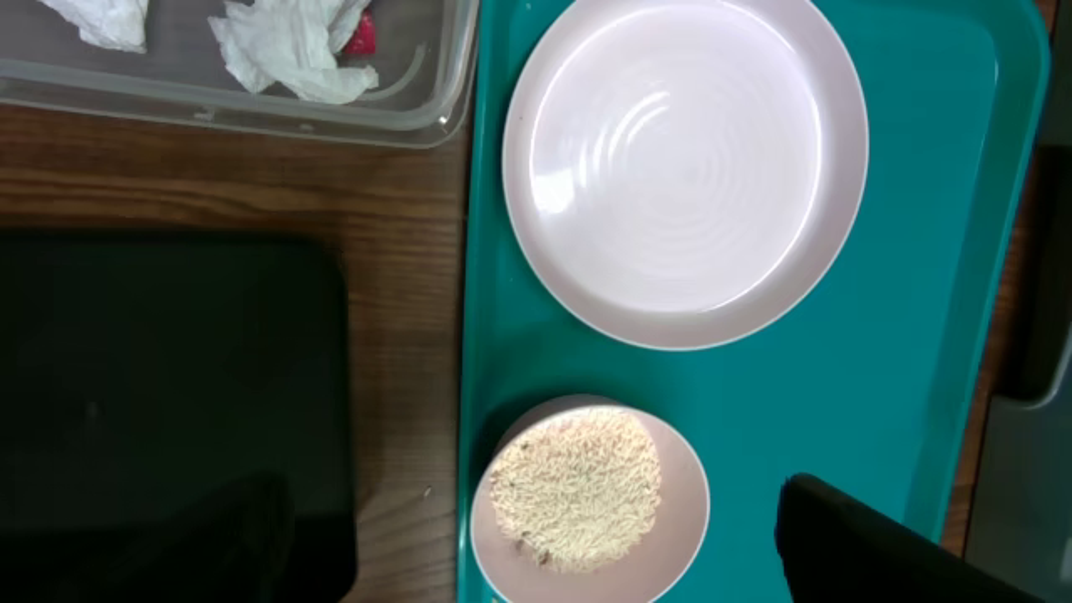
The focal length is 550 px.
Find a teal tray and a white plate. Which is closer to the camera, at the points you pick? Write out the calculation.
Teal tray: at (831, 399), depth ≈ 32.5 cm
White plate: at (687, 139), depth ≈ 27.5 cm
Comparison: 27.5 < 32.5
Closer: white plate
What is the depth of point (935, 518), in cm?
33.8
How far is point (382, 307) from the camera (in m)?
0.277
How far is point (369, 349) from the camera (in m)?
0.280
